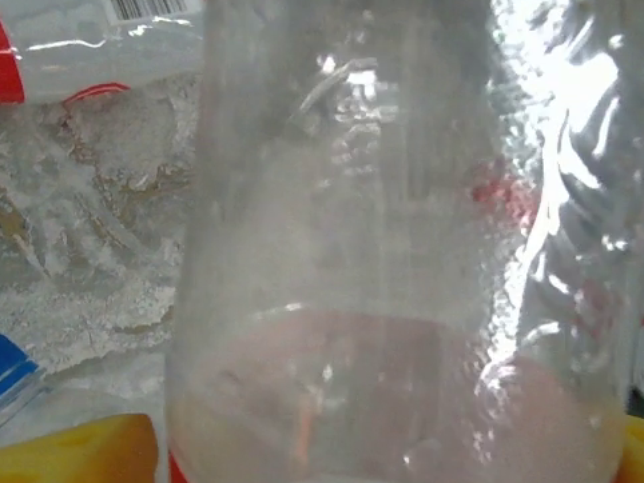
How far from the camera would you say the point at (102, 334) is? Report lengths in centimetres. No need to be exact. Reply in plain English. About 23 centimetres from the camera.
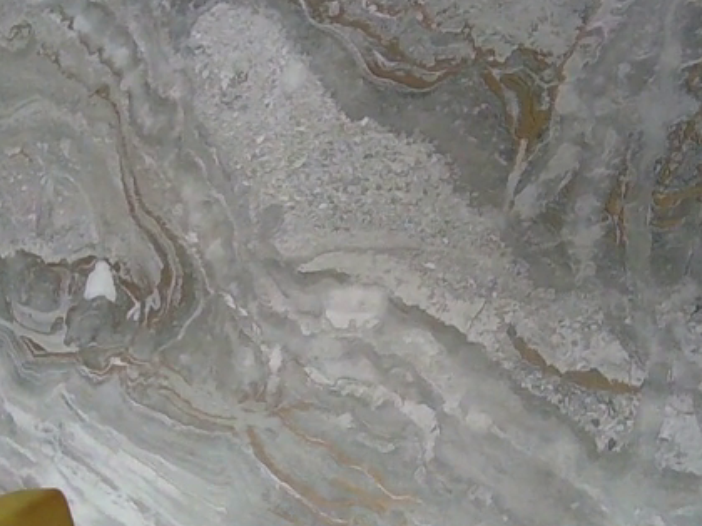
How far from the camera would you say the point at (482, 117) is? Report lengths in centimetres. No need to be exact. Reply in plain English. About 20 centimetres from the camera.
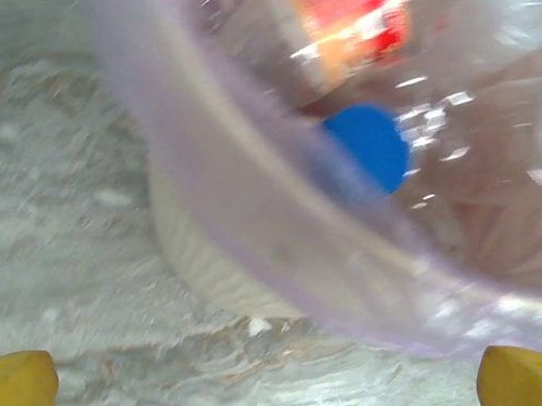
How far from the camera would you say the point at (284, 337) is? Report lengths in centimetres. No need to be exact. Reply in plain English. About 40 centimetres from the camera.
